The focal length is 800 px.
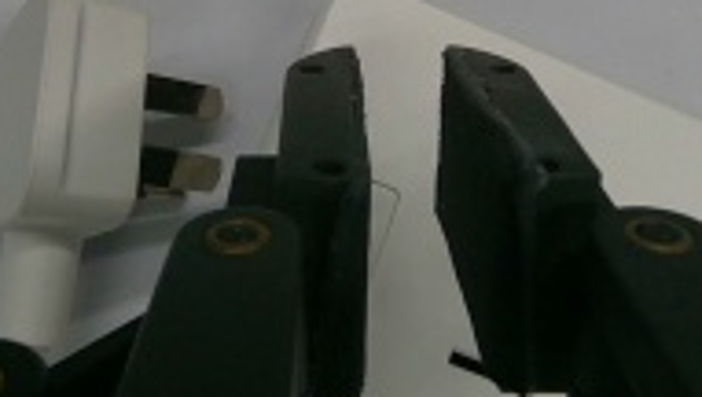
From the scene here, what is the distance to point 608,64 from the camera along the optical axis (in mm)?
168

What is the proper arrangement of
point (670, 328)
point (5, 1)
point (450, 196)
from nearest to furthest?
point (670, 328) < point (450, 196) < point (5, 1)

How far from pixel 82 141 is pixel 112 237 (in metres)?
0.035

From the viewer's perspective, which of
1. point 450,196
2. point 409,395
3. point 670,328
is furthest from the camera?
point 409,395

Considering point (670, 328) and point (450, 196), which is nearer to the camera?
point (670, 328)

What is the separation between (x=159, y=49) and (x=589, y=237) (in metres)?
0.100

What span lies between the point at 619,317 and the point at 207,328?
0.116ft

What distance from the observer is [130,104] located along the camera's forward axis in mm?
118

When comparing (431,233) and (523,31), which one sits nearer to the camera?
(431,233)

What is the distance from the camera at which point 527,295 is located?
81mm

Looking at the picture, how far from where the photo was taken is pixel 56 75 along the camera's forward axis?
4.38 inches

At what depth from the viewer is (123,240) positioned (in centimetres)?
14.4

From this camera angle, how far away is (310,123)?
0.087m

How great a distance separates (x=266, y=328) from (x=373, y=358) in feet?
0.207

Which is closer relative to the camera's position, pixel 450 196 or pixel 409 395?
pixel 450 196

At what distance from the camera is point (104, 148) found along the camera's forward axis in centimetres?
11.5

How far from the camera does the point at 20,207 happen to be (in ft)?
0.364

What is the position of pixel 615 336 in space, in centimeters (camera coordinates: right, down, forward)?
(2.3, 1.2, 7.2)

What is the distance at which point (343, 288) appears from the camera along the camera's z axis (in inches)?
3.20

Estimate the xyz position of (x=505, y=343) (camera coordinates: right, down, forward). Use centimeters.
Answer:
(1.6, 1.5, 8.6)

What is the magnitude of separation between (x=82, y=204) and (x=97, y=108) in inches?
0.55

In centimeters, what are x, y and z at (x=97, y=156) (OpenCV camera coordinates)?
(-3.6, -0.6, 11.4)

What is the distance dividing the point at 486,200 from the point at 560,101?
56 millimetres
